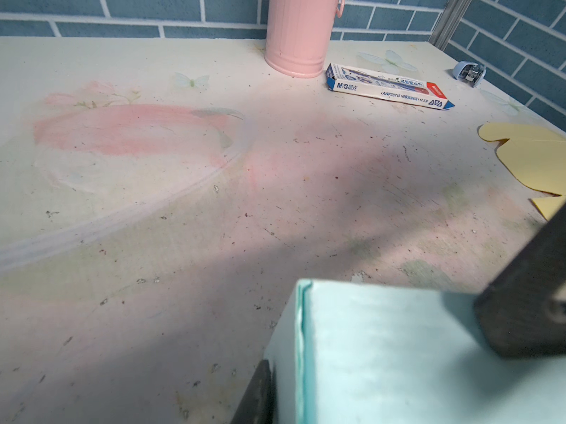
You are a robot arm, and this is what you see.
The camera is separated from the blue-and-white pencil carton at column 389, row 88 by 35.8 centimetres.
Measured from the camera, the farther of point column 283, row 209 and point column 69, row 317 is point column 283, row 209.
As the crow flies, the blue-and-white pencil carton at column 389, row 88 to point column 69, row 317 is 42.1 centimetres.
